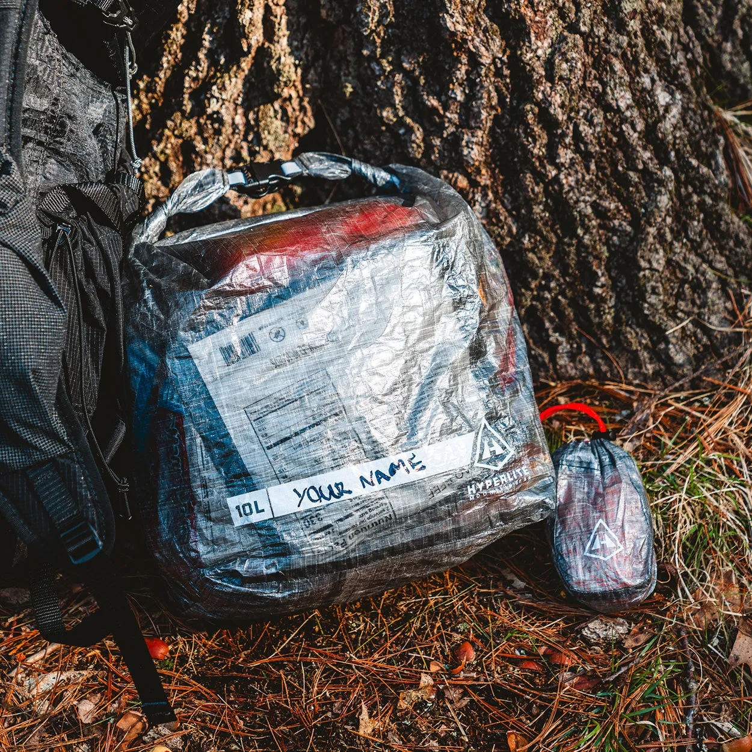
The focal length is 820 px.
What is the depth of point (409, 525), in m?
0.565
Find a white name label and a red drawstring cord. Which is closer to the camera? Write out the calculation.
White name label: at (351, 482), depth ≈ 55.4 cm
Red drawstring cord: at (578, 409), depth ≈ 69.3 cm
Comparison: 55.4 < 69.3
Answer: white name label
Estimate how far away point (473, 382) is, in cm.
59.0
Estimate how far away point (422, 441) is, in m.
0.565
